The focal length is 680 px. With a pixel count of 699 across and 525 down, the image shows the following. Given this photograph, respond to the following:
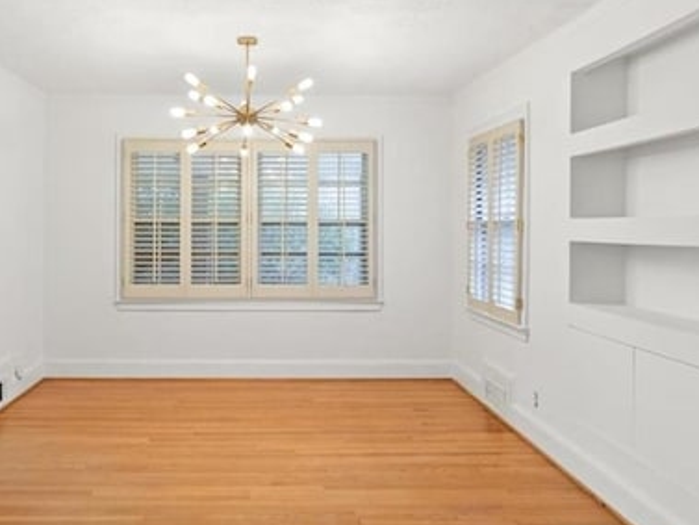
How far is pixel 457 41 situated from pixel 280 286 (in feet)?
8.85

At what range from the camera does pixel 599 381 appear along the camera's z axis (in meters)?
3.78

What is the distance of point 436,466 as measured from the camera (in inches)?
161

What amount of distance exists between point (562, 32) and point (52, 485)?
3.82 m

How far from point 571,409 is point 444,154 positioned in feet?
9.39

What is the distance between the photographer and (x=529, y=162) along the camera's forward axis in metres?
4.62

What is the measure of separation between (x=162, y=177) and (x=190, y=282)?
0.98 m

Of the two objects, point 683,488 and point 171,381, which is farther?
point 171,381

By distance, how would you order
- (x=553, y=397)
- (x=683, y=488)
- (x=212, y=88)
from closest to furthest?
(x=683, y=488) < (x=553, y=397) < (x=212, y=88)

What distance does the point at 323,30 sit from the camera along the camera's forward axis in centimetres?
401

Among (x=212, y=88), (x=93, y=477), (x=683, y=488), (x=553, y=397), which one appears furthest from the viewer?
(x=212, y=88)

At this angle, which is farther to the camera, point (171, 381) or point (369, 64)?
point (171, 381)

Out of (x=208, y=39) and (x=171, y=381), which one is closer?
(x=208, y=39)

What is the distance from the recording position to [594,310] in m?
3.85

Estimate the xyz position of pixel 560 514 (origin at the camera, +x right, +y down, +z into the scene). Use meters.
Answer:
(0.99, 1.20, 3.49)

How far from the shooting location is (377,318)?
627 centimetres

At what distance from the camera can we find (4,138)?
4837mm

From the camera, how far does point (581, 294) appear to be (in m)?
4.11

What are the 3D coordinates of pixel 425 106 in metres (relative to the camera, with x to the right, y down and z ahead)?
(0.67, -1.40, 6.21)

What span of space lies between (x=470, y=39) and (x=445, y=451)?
256cm

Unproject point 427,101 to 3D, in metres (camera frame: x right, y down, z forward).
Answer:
(0.68, -1.45, 6.21)

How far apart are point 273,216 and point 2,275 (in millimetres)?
2316

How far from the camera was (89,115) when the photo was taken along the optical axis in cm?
579
